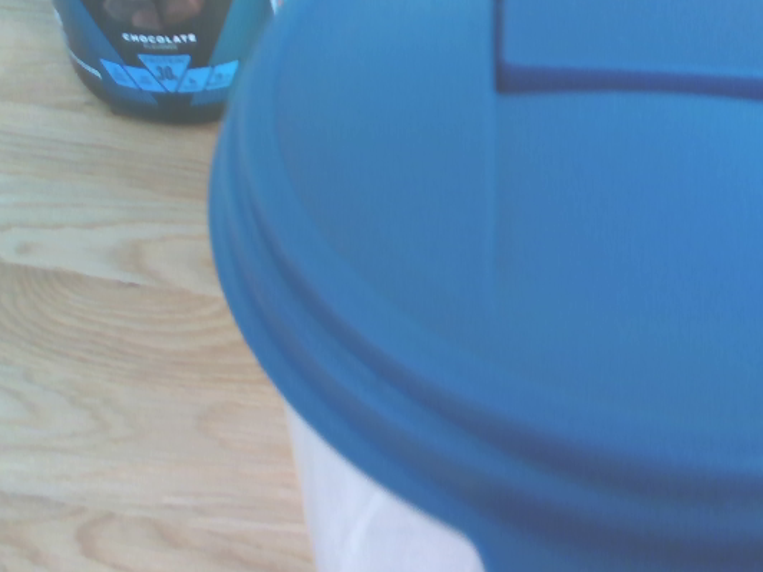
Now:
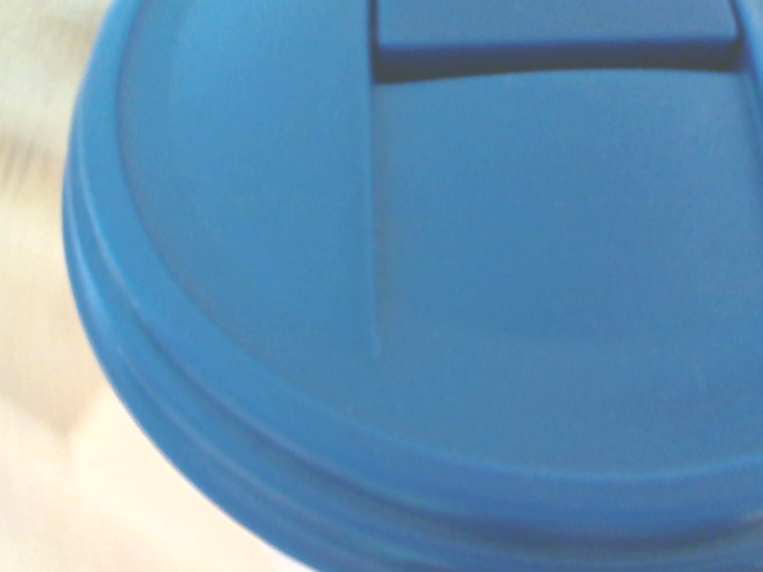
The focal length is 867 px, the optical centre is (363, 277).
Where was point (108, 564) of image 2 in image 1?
out of view
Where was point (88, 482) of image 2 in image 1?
out of view
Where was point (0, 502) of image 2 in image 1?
out of view
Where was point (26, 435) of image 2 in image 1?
out of view
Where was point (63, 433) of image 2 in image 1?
out of view
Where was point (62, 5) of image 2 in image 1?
out of view
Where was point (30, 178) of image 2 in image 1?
out of view
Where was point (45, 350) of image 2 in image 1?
out of view
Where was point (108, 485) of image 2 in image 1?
out of view
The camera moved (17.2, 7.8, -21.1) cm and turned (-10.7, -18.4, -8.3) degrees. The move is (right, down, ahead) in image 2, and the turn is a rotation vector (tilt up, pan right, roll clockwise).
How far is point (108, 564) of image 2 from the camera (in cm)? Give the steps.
In image 1: out of view, so can't triangulate
Depth by eye ≈ 42.1 cm
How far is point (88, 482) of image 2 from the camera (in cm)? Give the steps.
In image 1: out of view, so can't triangulate
Depth by eye ≈ 44.4 cm
